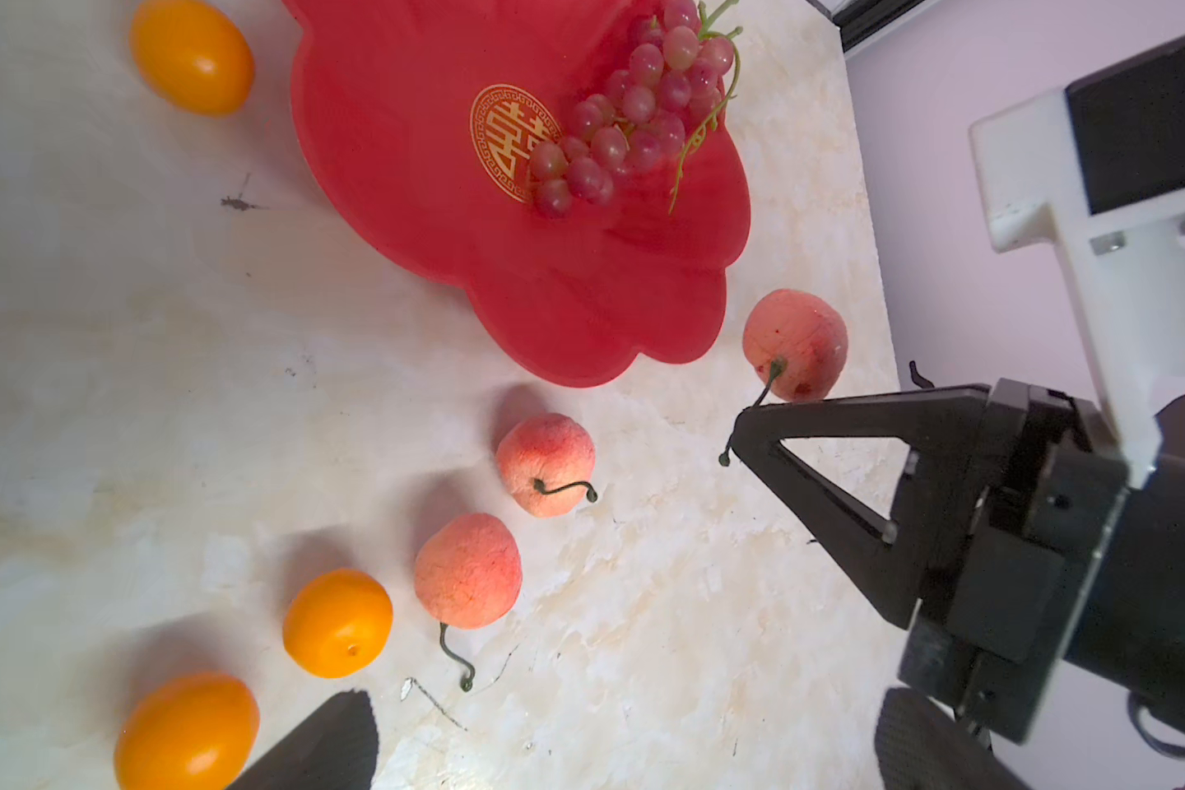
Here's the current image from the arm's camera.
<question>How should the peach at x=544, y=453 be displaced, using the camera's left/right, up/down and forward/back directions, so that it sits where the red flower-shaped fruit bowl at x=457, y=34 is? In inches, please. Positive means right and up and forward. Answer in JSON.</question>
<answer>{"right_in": -1.9, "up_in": 7.4, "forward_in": 1.4}</answer>
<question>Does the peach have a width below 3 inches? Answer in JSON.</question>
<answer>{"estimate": true}</answer>
